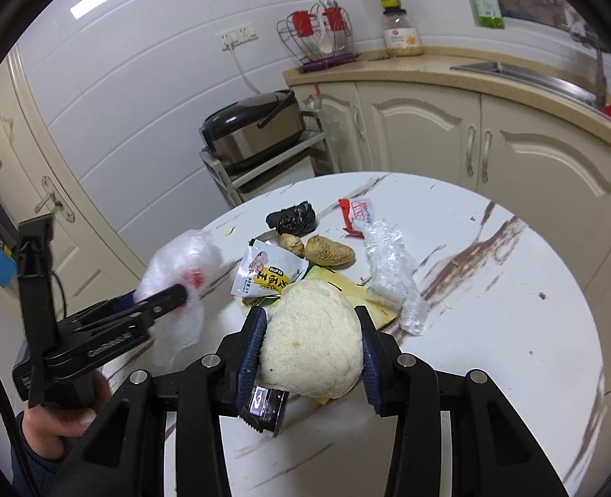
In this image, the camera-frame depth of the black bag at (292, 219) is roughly 285 millimetres.
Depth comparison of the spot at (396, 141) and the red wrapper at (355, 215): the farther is the spot at (396, 141).
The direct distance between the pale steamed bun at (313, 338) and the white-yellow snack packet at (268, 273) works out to 124 millimetres.
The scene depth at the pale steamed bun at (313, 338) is 95 millimetres.
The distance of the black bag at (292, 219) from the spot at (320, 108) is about 848 millimetres.
